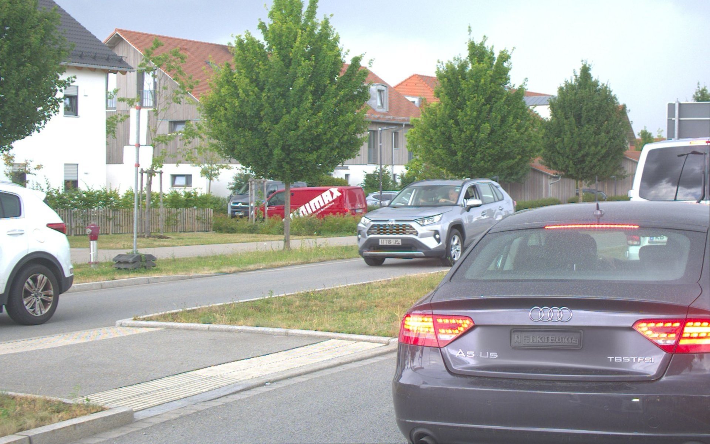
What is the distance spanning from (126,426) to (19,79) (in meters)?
17.2

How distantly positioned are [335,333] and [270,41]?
21396mm

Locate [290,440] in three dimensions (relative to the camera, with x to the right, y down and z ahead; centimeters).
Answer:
(-38, 137, 780)

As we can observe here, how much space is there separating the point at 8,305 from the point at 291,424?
6.49m

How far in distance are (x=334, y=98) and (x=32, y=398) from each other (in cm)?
2366

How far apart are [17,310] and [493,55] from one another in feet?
105

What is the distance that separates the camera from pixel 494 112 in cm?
4305

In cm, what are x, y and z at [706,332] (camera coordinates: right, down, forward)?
(148, 48, 532)

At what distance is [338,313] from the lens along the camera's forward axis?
14154 mm

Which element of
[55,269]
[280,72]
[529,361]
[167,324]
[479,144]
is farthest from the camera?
[479,144]

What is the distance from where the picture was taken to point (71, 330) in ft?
45.7

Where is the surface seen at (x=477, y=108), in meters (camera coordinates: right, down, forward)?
(4.25, -3.67, 42.91)

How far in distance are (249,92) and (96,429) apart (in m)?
26.2

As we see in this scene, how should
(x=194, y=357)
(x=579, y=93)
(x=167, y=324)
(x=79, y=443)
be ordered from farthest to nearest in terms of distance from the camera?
(x=579, y=93) > (x=167, y=324) > (x=194, y=357) > (x=79, y=443)

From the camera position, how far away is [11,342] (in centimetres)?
1292

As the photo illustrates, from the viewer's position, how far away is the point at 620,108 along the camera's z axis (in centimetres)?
5360

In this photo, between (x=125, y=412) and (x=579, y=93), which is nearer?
(x=125, y=412)

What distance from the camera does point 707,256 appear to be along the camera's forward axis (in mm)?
5731

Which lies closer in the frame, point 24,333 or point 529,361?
point 529,361

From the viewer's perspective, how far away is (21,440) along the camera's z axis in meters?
7.39

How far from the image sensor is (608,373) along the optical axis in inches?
218

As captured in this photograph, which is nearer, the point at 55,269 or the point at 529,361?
the point at 529,361

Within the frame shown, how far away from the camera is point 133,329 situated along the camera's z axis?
1350cm
